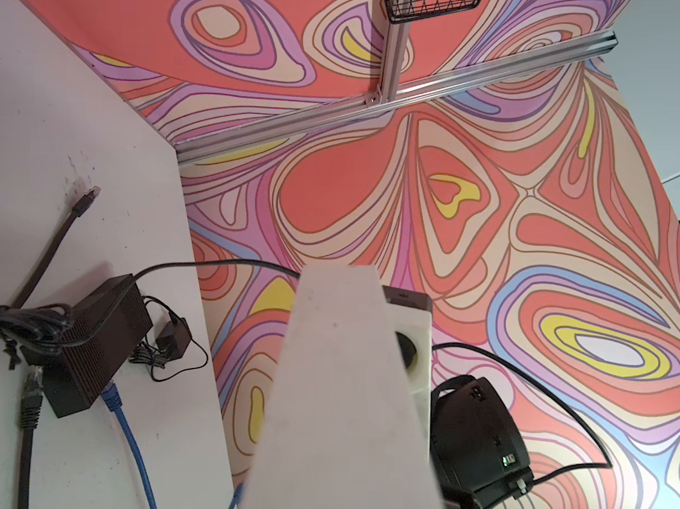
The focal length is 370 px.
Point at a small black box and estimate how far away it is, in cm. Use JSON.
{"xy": [76, 372], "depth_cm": 30.9}
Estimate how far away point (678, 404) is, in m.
0.675
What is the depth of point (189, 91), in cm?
64.7
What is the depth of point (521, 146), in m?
0.775
